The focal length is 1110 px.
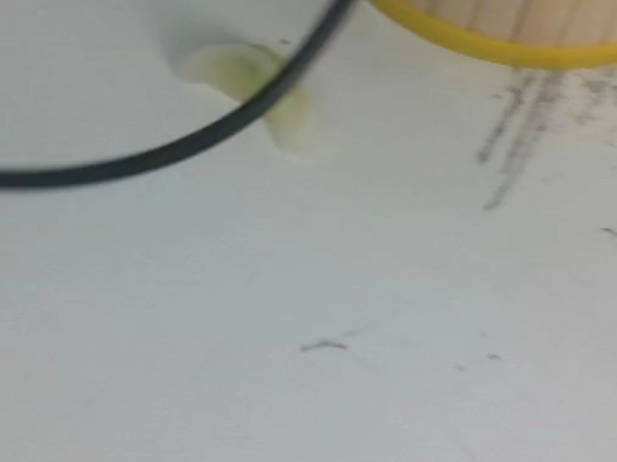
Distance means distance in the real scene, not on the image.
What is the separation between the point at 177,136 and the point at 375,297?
10.8cm

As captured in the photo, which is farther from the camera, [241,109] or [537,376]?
[241,109]

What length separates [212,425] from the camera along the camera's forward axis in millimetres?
411

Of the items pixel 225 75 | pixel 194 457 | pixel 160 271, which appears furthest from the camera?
pixel 225 75

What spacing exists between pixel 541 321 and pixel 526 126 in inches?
3.42

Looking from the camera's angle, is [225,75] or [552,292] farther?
[225,75]

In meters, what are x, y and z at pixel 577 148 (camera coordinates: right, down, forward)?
(0.111, -0.034, 0.459)

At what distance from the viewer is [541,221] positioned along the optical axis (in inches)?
17.52

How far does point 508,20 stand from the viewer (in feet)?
1.479

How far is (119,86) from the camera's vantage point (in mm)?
474

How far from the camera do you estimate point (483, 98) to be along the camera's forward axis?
471mm

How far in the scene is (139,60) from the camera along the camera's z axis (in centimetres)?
48.0

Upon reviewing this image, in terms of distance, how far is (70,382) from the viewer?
0.418 m

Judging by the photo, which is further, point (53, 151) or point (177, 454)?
point (53, 151)

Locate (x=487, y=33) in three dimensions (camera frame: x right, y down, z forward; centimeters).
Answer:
(7.5, -8.3, 46.3)

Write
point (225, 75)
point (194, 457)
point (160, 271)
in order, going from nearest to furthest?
point (194, 457) < point (160, 271) < point (225, 75)

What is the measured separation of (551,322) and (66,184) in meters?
0.200

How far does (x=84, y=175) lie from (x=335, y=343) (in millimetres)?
125

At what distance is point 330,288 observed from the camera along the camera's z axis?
0.433 m

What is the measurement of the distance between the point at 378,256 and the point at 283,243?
0.038 metres

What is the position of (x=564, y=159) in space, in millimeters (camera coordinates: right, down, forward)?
(106, -29, 457)

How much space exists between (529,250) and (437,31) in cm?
10.5

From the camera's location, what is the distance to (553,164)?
0.456 meters
